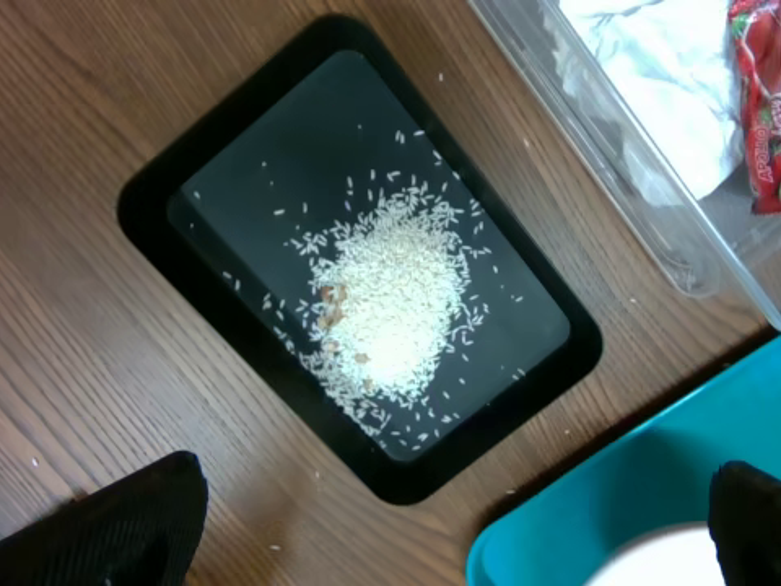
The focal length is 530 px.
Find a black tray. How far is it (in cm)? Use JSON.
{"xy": [298, 137], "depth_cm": 34.0}
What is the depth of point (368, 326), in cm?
36.9
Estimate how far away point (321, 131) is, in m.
0.34
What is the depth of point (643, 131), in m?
0.29
